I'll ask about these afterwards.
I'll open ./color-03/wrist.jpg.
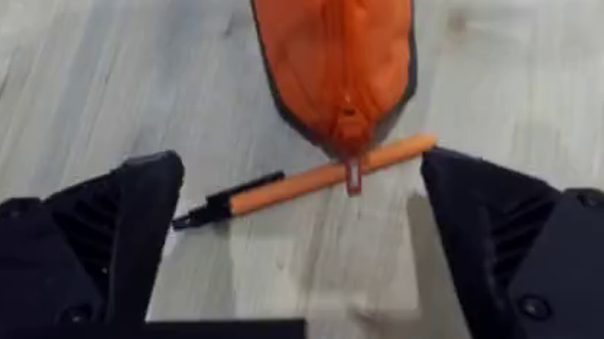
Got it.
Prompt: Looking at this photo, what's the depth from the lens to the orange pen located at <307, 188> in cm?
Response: 28 centimeters.

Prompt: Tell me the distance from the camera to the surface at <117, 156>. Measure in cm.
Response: 30 centimeters.

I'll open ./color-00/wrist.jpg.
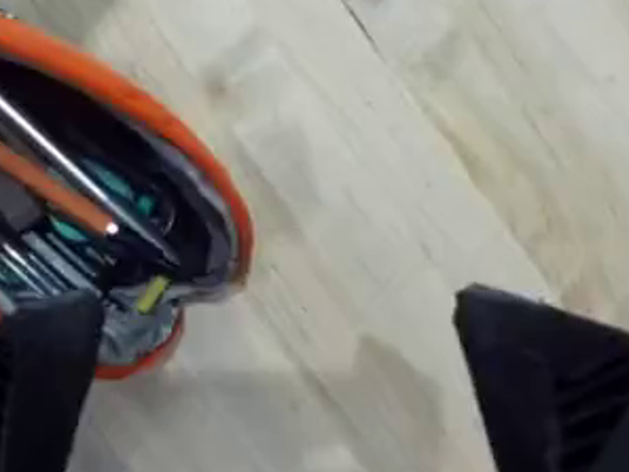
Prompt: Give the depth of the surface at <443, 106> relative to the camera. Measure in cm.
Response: 42 centimeters.

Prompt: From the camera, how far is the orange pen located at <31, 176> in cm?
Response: 33 centimeters.

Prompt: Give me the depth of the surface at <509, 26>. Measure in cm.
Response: 43 centimeters.

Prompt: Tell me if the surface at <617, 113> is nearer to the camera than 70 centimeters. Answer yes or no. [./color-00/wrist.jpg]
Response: Yes.

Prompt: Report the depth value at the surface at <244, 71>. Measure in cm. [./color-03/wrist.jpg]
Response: 30 centimeters.

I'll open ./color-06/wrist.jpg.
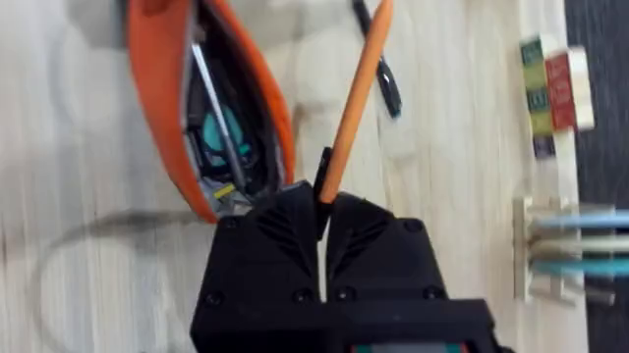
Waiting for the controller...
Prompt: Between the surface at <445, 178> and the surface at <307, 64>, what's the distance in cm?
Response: 21 centimeters.

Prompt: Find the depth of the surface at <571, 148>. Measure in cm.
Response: 50 centimeters.

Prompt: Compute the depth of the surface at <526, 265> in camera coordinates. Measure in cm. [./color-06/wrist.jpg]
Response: 45 centimeters.

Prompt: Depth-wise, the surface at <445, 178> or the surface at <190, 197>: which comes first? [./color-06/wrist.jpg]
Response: The surface at <190, 197>.

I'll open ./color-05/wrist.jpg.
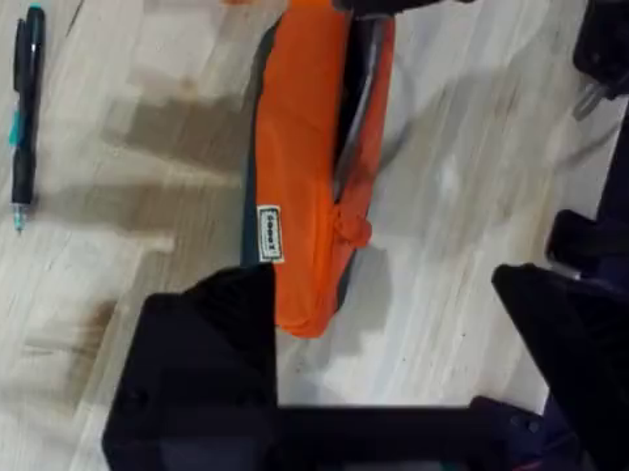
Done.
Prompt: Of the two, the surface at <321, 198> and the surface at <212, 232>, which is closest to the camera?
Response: The surface at <321, 198>.

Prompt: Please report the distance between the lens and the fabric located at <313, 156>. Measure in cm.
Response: 26 centimeters.

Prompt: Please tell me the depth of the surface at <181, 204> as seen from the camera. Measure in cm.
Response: 33 centimeters.

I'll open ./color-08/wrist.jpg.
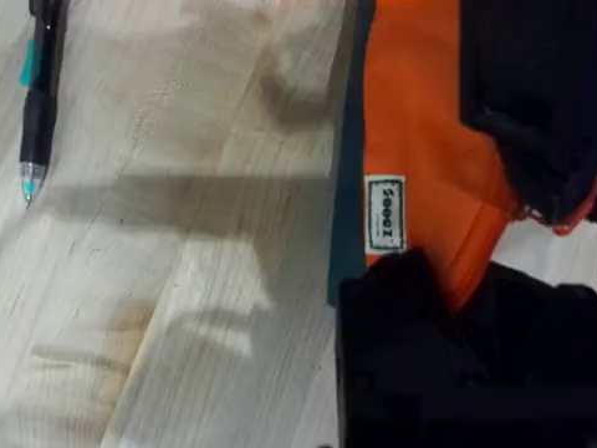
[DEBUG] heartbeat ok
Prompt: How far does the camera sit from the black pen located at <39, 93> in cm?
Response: 23 centimeters.

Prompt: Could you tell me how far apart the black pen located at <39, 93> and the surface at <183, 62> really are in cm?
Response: 7 centimeters.

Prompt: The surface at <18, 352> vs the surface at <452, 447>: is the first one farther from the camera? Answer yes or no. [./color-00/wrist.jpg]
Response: No.

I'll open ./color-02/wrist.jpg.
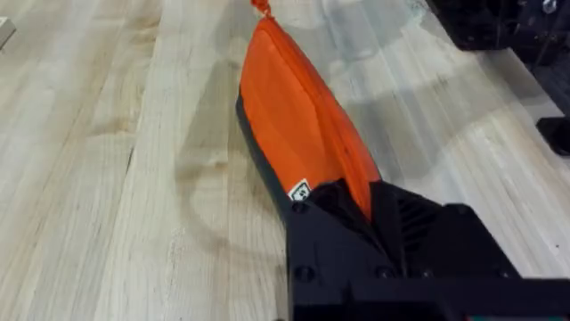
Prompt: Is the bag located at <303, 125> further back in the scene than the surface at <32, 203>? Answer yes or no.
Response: No.

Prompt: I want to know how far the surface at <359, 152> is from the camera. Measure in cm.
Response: 19 centimeters.

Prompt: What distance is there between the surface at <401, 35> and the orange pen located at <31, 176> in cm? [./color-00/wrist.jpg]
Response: 21 centimeters.

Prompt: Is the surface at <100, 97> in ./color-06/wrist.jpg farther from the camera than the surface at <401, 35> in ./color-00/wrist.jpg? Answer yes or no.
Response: No.

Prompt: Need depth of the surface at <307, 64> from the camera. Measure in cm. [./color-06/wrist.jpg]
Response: 36 centimeters.

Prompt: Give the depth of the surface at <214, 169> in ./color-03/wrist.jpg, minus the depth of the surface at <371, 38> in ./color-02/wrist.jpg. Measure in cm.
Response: -13 centimeters.

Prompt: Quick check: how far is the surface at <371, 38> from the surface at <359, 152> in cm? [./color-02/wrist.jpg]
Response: 28 centimeters.

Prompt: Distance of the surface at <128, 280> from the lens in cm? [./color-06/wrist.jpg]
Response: 30 centimeters.

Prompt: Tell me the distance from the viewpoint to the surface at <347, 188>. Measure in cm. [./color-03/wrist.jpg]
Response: 28 centimeters.

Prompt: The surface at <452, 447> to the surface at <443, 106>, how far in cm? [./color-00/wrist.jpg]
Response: 18 centimeters.

